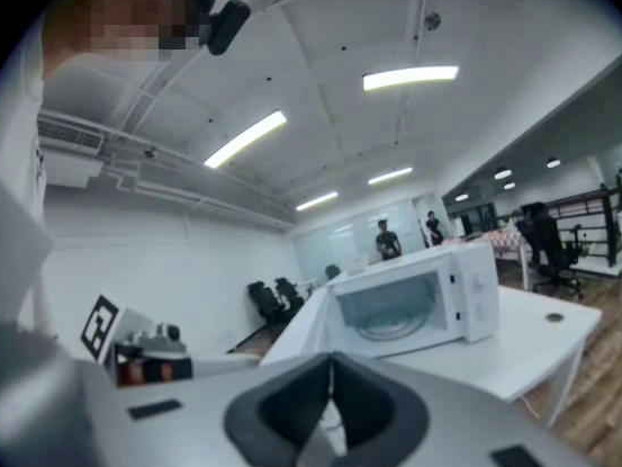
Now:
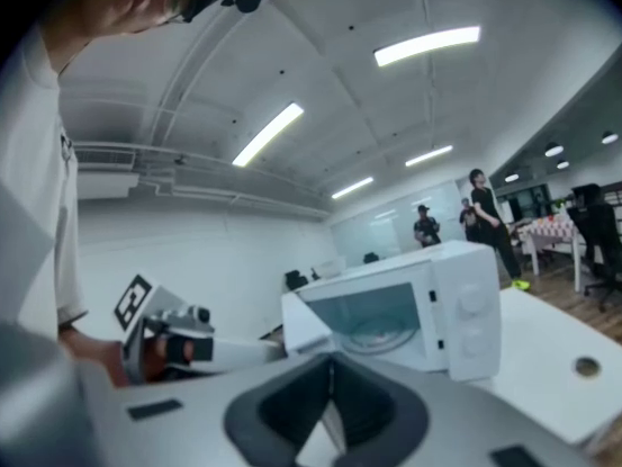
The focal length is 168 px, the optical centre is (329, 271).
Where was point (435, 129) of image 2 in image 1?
[398, 152]
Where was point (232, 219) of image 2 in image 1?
[193, 224]
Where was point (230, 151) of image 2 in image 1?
[200, 151]
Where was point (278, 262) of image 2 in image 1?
[240, 273]
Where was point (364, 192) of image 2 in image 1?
[327, 207]
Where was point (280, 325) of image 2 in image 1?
[247, 338]
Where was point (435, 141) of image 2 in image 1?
[397, 163]
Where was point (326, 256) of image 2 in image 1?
[288, 267]
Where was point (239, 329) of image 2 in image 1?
[200, 345]
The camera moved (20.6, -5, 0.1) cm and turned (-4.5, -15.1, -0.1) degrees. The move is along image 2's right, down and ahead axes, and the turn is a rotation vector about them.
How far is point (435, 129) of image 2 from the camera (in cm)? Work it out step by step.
In image 1: (398, 152)
Lens distortion: too large to triangulate
Estimated depth ≈ 308.0 cm
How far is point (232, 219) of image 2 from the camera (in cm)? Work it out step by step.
In image 1: (193, 224)
Lens distortion: too large to triangulate
Estimated depth ≈ 316.1 cm
